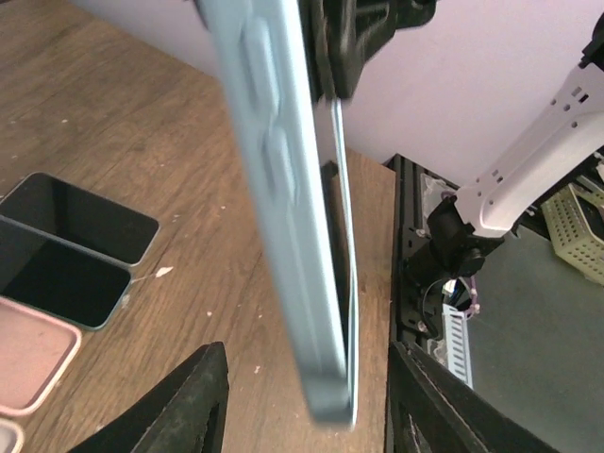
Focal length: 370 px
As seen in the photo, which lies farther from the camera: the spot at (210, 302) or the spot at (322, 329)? spot at (210, 302)
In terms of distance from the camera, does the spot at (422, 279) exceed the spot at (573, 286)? no
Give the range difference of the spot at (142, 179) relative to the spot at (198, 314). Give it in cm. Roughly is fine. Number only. 8
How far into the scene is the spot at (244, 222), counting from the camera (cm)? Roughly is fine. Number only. 50
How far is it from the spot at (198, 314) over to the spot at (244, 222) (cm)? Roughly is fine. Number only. 15
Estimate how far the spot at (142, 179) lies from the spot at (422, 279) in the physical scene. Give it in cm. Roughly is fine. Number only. 41
